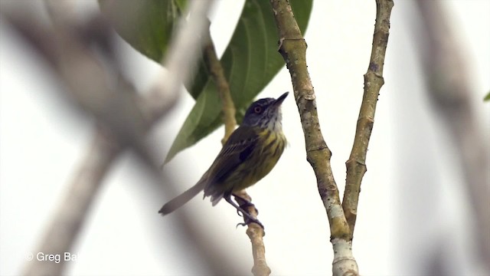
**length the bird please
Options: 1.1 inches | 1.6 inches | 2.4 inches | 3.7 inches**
3.7 inches

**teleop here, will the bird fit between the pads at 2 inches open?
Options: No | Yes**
Yes

